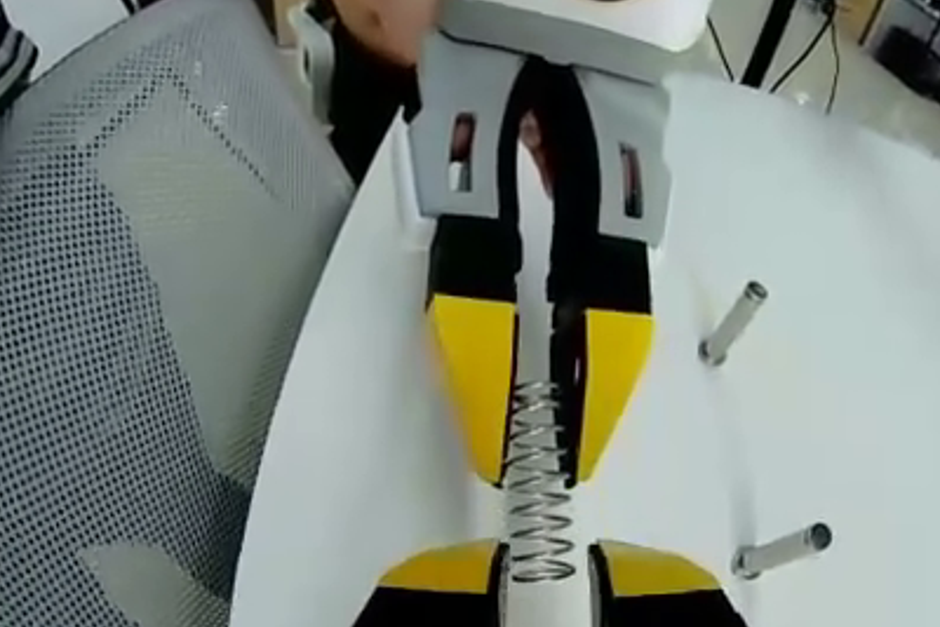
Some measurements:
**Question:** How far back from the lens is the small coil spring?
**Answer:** roughly 123 millimeters

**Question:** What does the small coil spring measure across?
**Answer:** roughly 15 millimeters

